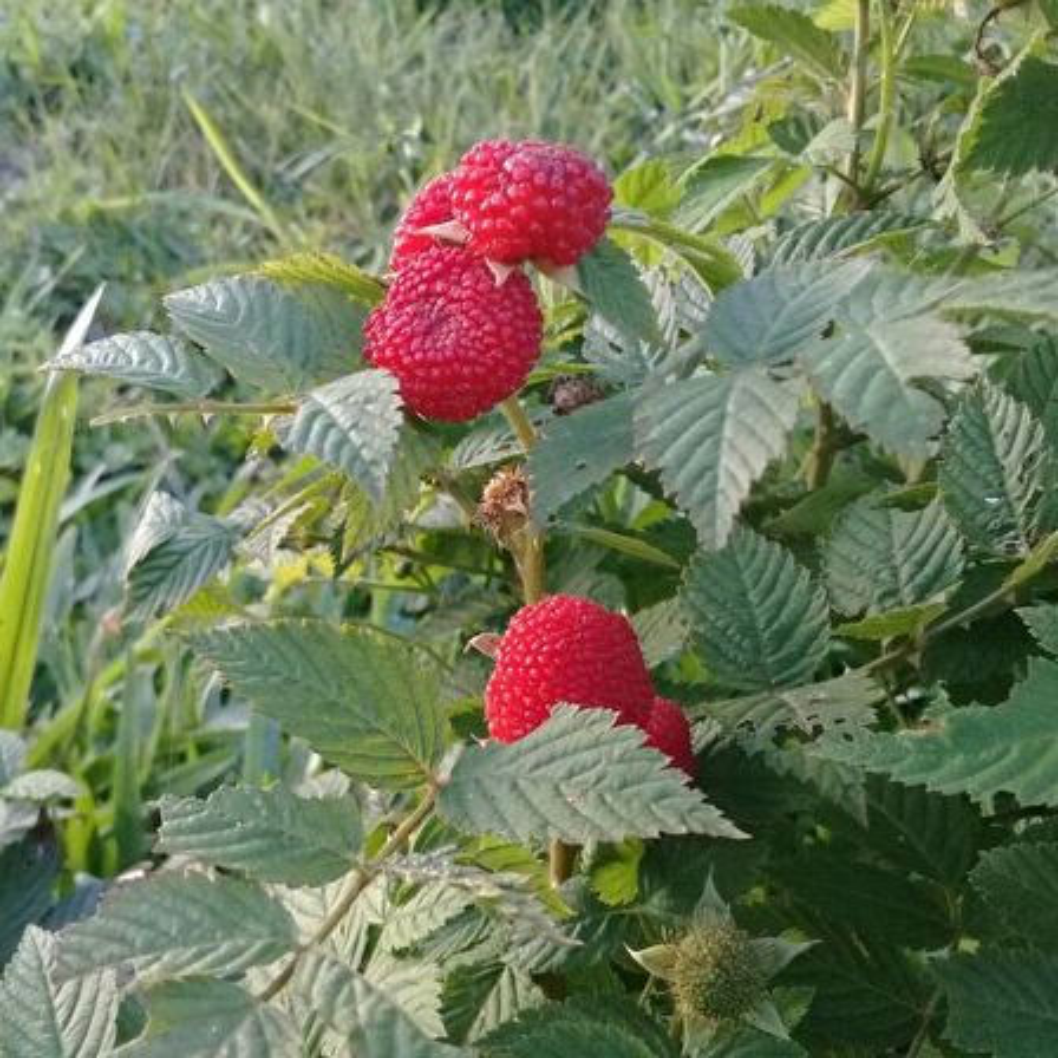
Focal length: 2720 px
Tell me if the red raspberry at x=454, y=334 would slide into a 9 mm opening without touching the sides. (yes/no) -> No
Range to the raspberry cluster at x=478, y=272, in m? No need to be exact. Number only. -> 0.36
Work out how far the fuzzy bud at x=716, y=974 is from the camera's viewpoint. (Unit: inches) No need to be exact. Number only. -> 14
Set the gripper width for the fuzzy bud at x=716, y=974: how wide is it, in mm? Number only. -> 14
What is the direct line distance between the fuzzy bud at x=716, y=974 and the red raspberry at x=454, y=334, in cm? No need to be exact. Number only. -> 9
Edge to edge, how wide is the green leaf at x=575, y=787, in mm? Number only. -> 17
